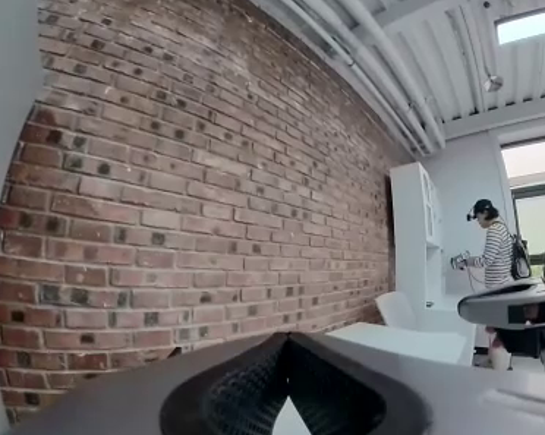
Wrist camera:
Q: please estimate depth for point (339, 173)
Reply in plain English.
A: Seen from the camera, point (339, 173) lies at a depth of 52.6 in.
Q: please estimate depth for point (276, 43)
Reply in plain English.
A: Seen from the camera, point (276, 43) lies at a depth of 44.6 in.
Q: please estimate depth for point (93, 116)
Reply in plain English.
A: Seen from the camera, point (93, 116) lies at a depth of 21.1 in.
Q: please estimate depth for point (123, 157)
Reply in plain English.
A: Seen from the camera, point (123, 157) lies at a depth of 23.3 in.
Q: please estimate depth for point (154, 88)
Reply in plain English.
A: Seen from the camera, point (154, 88) lies at a depth of 26.2 in.
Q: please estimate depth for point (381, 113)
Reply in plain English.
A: Seen from the camera, point (381, 113) lies at a depth of 79.2 in.
